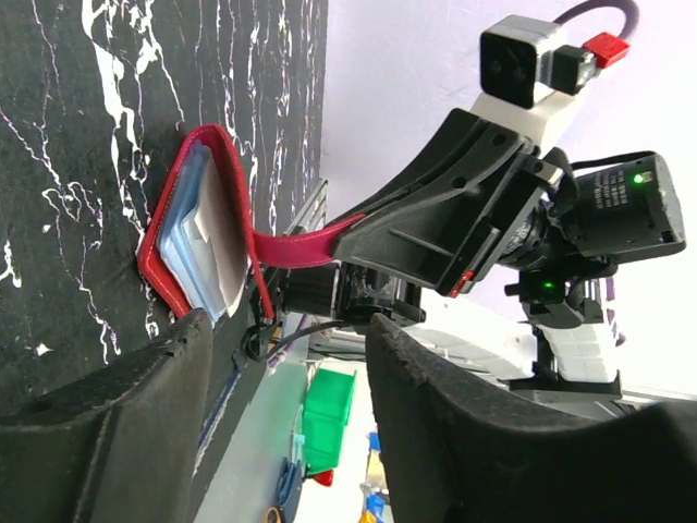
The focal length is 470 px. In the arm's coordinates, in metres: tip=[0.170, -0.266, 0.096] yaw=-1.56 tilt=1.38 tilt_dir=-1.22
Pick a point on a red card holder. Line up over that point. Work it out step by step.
Red card holder: pixel (297, 251)
Going straight down, the gripper lands at: (46, 291)
Error right in the image: about 0.096 m
Error up in the image: about -0.028 m, after correcting for the viewing angle (in raw pixels, the point is above the landing spot)
Image right, in the arm's axes = (cos(yaw), sin(yaw)) = (cos(-1.56), sin(-1.56)) = (0.011, -1.000)
Image up, in the arm's axes = (-sin(yaw), cos(yaw)) = (1.000, 0.011)
Move = error right * image right + error up * image up = 0.096 * (0.011, -1.000) + (-0.028) * (1.000, 0.011) = (-0.027, -0.096) m
Target = tip + move = (0.170, -0.266) + (-0.027, -0.096) = (0.143, -0.362) m
Length of the move = sqrt((-0.027)^2 + (-0.096)^2) = 0.100 m
Lined up to begin with (within 0.02 m)? 0.100 >= 0.02, so no
